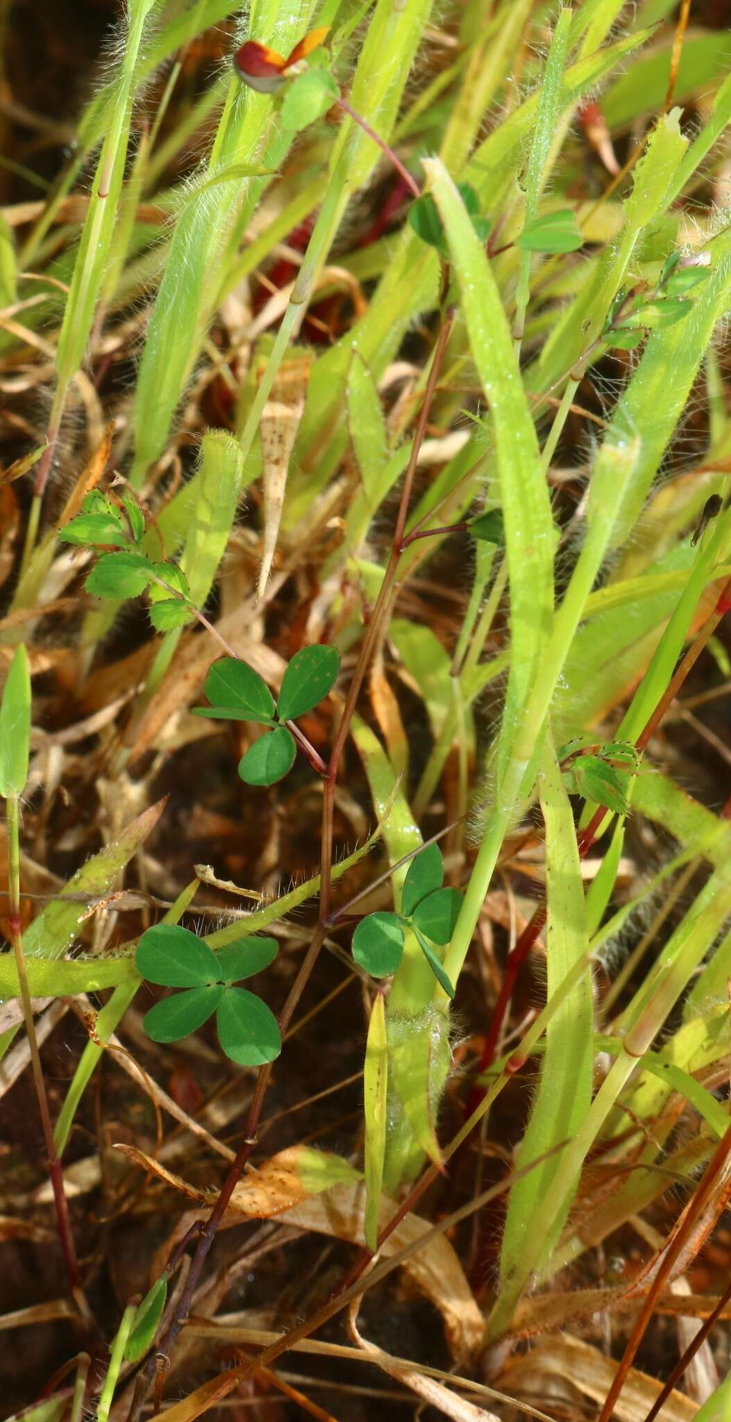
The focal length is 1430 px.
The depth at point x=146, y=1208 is 21.1 cm.
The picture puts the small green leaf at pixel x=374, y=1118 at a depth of 18.1 cm.
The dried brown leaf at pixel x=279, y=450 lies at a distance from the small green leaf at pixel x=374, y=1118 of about 10.3 cm.
